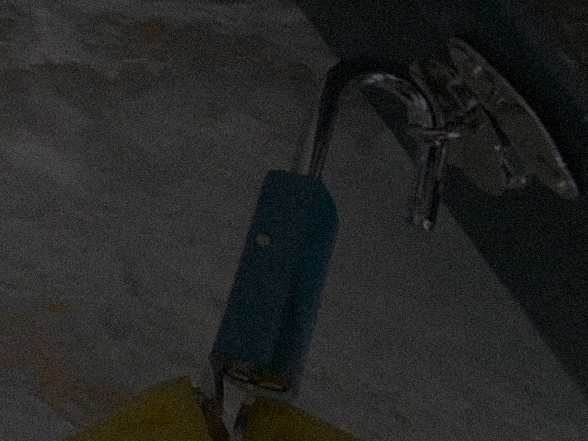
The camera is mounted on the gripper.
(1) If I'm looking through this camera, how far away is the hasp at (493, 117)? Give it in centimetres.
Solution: 8.7 centimetres.
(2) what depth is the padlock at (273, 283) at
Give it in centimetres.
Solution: 8.1 centimetres.
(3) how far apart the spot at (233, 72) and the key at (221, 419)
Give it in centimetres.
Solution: 8.2 centimetres.
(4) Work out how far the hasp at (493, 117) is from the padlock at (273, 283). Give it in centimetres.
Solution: 3.4 centimetres.
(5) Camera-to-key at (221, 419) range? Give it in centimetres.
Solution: 8.3 centimetres.
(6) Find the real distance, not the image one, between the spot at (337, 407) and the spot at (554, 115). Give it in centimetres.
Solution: 8.4 centimetres.
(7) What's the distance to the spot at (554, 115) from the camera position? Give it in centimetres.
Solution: 7.9 centimetres.
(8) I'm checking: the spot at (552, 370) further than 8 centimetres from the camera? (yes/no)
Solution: Yes.
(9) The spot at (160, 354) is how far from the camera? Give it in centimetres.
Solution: 14.2 centimetres.
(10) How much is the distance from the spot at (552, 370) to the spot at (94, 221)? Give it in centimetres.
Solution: 9.9 centimetres.
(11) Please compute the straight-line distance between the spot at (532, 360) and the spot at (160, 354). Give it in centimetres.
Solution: 7.6 centimetres.
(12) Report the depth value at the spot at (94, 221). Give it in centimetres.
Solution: 14.1 centimetres.
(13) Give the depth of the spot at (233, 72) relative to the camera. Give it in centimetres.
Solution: 14.3 centimetres.
